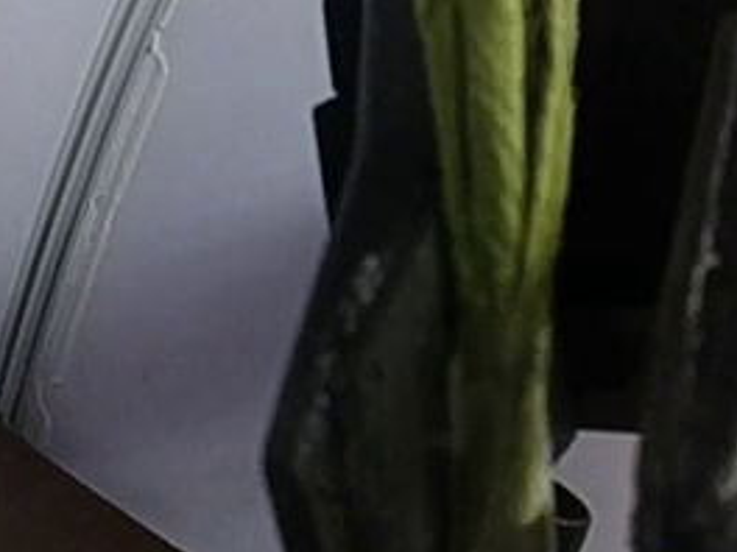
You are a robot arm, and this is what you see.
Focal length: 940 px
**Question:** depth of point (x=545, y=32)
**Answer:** About 6.5 centimeters.

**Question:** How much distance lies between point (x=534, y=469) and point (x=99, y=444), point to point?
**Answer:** The distance is about 80.6 centimeters.

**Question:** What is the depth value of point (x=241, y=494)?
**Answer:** Estimated at 77.1 centimeters.

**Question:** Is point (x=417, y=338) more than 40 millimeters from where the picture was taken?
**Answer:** yes

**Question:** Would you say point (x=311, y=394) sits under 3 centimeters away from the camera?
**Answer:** no

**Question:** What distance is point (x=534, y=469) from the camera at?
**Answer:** 7.1 centimeters or so.

